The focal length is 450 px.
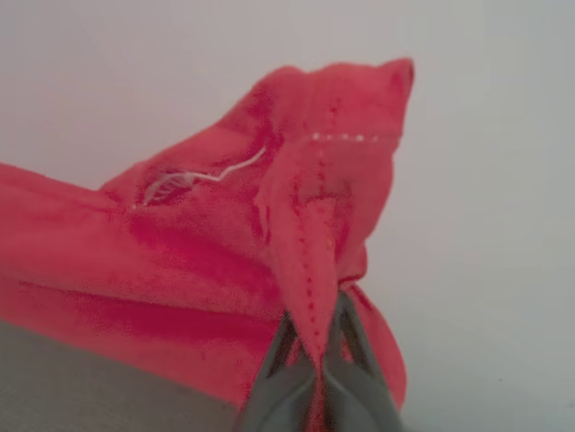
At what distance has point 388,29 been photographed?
0.245 metres

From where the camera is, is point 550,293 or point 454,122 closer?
point 454,122

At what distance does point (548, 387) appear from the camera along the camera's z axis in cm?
41.5

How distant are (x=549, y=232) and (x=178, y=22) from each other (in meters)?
0.282

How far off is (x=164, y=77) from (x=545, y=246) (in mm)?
289

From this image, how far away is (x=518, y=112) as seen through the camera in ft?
0.849

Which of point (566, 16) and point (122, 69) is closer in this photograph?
point (566, 16)

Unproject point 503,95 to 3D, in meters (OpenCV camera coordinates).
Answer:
(0.123, -0.068, 0.254)

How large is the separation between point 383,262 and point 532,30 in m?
0.197

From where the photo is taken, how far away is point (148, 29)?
0.923 feet

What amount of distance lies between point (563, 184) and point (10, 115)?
393mm

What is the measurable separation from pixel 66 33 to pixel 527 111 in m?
0.289

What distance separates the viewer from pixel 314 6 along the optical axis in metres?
0.246

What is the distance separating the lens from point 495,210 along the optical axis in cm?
31.2

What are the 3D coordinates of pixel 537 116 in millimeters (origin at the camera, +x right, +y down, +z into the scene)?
(145, -57, 258)

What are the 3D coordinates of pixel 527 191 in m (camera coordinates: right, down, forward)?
(0.159, -0.016, 0.295)

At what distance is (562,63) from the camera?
9.28 inches

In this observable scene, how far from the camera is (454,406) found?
1.510 ft

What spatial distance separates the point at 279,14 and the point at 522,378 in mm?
383

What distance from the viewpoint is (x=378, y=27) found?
0.246 m

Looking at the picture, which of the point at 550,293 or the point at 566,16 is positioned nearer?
the point at 566,16
